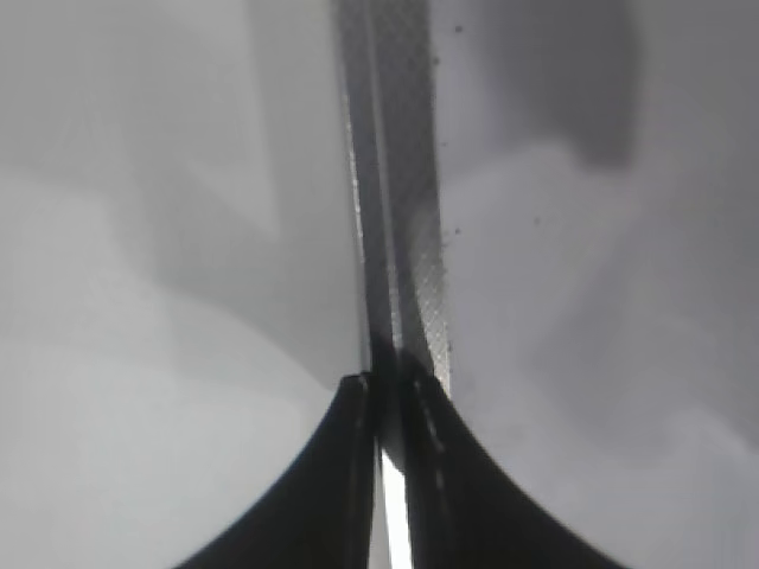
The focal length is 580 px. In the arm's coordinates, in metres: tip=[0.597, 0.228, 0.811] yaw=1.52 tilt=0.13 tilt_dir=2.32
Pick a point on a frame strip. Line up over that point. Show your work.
Frame strip: at (402, 212)
Going straight down, the gripper lands at: (380, 375)
Error right in the picture ≈ 0.005 m
Error up in the picture ≈ 0.042 m
Picture right, in the arm's axes = (cos(yaw), sin(yaw)) = (cos(1.52), sin(1.52)) = (0.051, 0.999)
Picture up, in the arm's axes = (-sin(yaw), cos(yaw)) = (-0.999, 0.051)
Move = error right × picture right + error up × picture up = 0.005 × (0.051, 0.999) + 0.042 × (-0.999, 0.051) = (-0.042, 0.007) m
Goal = tip + move = (0.597, 0.228) + (-0.042, 0.007) = (0.555, 0.235) m
Length of the move = √((-0.042)² + 0.007²) = 0.043 m
Lined up already (within 0.02 m)? 0.043 ≥ 0.02, so no
